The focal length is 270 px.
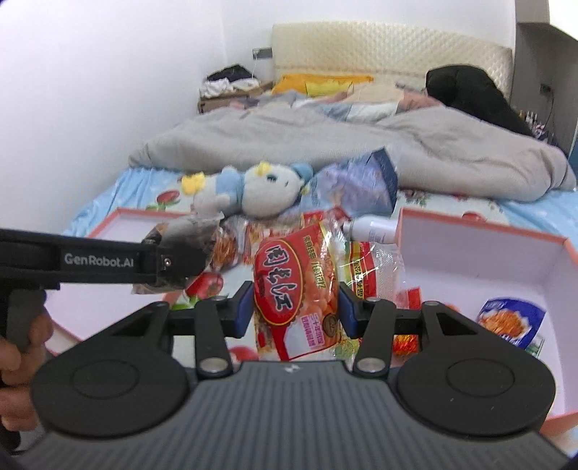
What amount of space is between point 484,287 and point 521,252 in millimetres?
91

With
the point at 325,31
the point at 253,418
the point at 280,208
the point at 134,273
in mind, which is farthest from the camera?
the point at 325,31

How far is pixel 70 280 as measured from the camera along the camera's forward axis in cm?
7.7

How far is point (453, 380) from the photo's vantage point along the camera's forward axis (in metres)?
0.044

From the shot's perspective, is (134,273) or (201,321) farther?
(134,273)

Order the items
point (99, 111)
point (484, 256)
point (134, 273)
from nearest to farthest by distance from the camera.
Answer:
point (134, 273)
point (484, 256)
point (99, 111)

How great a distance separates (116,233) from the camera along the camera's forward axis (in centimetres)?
54.7

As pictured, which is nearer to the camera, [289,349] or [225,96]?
[289,349]

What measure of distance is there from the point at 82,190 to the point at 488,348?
1426mm

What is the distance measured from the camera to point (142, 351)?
0.055 m

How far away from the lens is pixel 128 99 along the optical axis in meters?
1.145

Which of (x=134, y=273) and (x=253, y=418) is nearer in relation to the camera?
(x=253, y=418)

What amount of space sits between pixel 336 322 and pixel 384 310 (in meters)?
0.043

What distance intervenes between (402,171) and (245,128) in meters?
0.487

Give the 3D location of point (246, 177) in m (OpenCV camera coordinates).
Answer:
(-0.097, -0.093, 0.542)

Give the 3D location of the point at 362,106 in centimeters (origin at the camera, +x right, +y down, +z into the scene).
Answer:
(27.5, -46.7, 97.8)

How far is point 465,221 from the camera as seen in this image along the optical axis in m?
0.347

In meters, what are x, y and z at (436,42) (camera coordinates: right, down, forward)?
(0.978, -1.232, 1.333)

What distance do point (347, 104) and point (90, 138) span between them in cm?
120.4

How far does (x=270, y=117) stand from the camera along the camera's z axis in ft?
2.878

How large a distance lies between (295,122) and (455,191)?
1.796 feet

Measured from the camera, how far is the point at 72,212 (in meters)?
0.936

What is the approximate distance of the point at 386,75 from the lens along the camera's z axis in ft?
5.207
